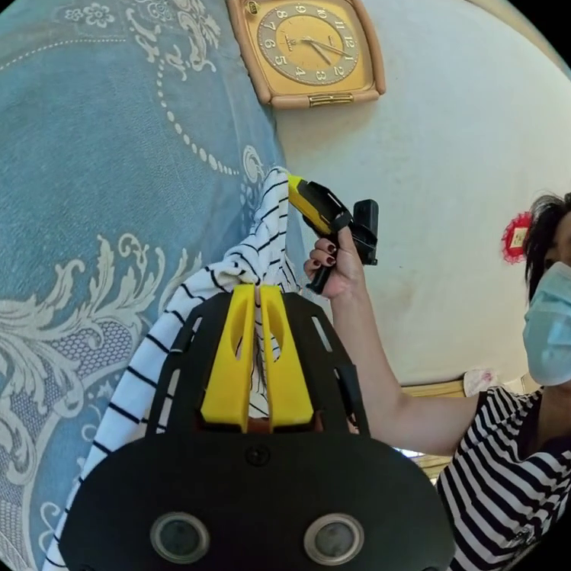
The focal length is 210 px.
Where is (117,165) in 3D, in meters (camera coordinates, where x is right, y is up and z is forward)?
(-0.111, 0.084, 0.103)

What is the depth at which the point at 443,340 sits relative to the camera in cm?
126.5

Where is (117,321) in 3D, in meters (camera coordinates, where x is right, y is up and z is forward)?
(-0.105, -0.022, 0.106)

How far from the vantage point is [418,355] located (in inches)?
55.81

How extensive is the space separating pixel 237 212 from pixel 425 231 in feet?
2.68

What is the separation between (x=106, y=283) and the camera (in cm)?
10.1

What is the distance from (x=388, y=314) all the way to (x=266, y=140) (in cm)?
105.4

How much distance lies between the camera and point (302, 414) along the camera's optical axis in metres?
0.06

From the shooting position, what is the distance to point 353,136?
0.58m

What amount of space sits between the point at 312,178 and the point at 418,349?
4.497ft

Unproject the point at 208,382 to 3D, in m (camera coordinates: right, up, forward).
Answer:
(-0.027, -0.034, 0.067)

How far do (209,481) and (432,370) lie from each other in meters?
2.17

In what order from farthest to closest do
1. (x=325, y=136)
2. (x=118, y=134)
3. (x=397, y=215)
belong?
(x=397, y=215), (x=325, y=136), (x=118, y=134)

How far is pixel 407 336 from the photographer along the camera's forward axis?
1262mm

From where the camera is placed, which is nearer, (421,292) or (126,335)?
(126,335)

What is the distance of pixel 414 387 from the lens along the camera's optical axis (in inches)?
67.20

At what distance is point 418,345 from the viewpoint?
1324 millimetres

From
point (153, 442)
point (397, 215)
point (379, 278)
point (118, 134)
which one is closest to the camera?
point (153, 442)

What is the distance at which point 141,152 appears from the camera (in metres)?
0.12

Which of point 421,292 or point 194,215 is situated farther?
point 421,292

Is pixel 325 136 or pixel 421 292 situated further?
pixel 421 292

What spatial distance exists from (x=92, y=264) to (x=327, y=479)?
0.483 feet

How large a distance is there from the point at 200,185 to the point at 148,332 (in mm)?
161
